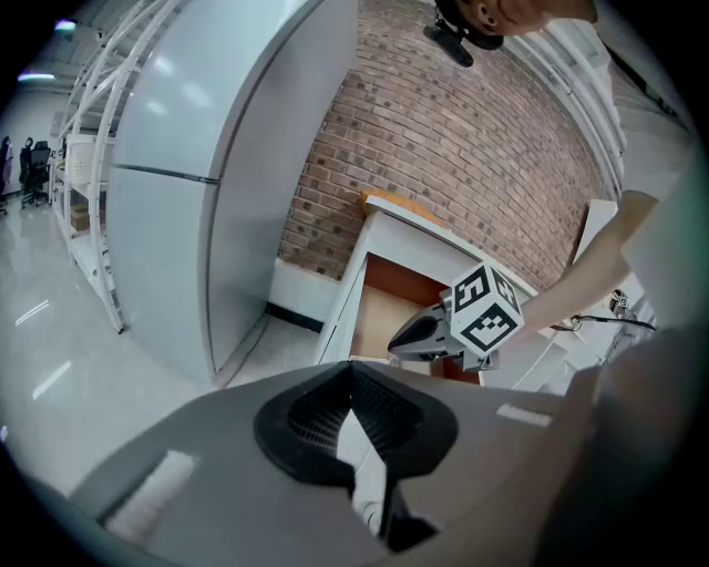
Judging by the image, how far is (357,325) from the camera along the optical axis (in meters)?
0.374

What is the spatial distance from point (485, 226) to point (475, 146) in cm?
46.1

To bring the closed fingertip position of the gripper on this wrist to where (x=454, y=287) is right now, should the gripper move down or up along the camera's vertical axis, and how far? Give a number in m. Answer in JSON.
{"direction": "up", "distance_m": 0.045}

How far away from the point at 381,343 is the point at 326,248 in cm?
63.5

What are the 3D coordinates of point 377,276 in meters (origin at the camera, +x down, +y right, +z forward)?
(-0.014, 0.070, 0.449)

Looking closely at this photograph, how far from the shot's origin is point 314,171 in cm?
72.7

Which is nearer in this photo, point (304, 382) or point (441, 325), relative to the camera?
point (304, 382)

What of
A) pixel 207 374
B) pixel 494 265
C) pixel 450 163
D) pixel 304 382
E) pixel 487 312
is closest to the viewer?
pixel 304 382

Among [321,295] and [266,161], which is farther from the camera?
[321,295]

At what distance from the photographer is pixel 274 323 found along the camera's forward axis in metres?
0.908

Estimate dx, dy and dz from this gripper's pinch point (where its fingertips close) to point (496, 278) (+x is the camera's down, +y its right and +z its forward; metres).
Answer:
(-0.057, 0.165, 0.052)

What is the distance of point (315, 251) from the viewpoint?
34.77 inches

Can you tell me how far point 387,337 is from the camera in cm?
38.2

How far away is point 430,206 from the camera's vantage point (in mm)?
781

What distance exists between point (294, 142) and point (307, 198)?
31.6 cm

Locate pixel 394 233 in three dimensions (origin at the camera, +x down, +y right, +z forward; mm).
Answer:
(-92, 83, 306)

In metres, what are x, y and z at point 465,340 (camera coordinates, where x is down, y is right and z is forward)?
(0.069, 0.133, 0.166)

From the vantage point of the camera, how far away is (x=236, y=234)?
0.406 metres

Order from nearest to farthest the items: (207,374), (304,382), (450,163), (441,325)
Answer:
(304,382)
(441,325)
(207,374)
(450,163)

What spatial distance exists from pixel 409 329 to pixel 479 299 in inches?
5.46

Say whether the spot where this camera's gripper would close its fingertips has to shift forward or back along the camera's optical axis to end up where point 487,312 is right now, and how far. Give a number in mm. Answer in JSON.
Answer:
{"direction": "forward", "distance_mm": 37}

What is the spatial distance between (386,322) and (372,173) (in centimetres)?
71.2

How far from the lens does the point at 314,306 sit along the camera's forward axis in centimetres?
95.3

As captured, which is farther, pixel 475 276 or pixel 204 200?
pixel 204 200

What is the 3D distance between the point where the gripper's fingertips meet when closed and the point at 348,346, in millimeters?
129

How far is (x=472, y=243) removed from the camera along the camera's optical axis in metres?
0.841

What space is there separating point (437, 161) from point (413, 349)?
3.021 ft
